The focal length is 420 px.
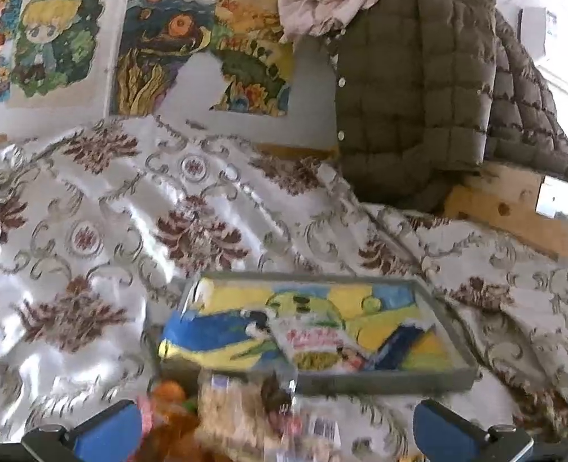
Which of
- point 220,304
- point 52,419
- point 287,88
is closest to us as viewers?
point 52,419

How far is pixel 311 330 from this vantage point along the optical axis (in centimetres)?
54.3

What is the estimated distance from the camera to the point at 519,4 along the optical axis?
146.5 cm

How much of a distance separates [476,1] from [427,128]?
0.410m

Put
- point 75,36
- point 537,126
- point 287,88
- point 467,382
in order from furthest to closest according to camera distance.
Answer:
point 287,88 > point 75,36 > point 537,126 > point 467,382

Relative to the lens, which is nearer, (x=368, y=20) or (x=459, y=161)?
(x=459, y=161)

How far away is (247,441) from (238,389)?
0.233ft

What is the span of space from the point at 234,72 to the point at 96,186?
66.3cm

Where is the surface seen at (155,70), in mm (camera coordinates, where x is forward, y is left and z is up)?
(1132, 364, 477)

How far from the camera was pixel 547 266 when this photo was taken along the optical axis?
604 millimetres

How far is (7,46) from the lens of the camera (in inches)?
37.36

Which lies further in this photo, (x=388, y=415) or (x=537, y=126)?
(x=537, y=126)

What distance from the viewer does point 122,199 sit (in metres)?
0.709

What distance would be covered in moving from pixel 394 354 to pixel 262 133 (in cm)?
94.1

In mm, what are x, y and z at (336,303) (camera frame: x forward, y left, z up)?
(629, -80, -108)

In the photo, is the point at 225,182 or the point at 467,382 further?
the point at 225,182

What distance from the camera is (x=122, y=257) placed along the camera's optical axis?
62.1cm

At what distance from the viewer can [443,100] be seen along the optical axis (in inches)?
33.38

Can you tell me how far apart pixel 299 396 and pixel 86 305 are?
0.320 metres

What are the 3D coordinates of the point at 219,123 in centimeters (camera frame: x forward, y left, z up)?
(123.6, 19.2, 32.8)

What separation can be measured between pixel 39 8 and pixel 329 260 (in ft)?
3.554

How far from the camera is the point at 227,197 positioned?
0.798 meters

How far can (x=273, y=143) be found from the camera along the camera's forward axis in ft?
4.291
